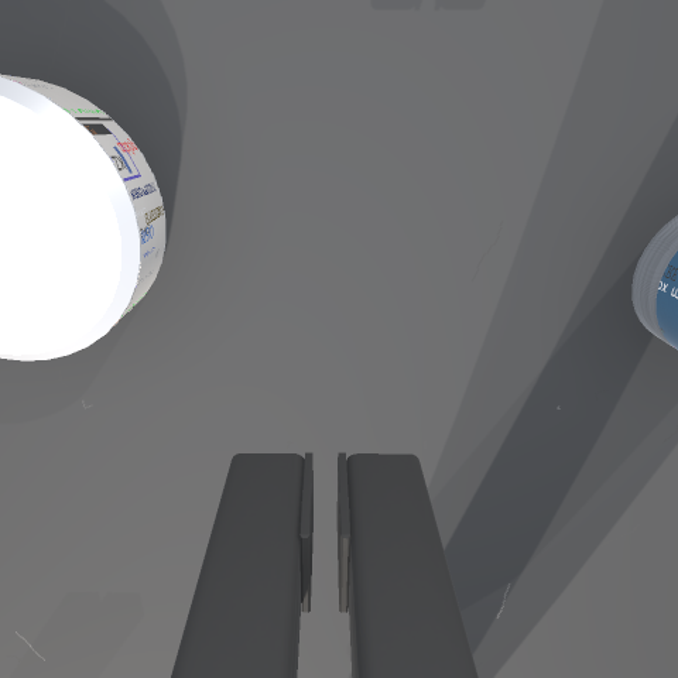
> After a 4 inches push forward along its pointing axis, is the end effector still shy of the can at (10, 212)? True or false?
false
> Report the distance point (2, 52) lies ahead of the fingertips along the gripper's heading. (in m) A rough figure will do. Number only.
0.11
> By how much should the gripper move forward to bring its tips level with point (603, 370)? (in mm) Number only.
108
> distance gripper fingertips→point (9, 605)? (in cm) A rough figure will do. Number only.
25
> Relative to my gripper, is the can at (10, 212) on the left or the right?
left
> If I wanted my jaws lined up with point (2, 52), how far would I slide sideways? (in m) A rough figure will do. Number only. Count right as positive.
-0.10
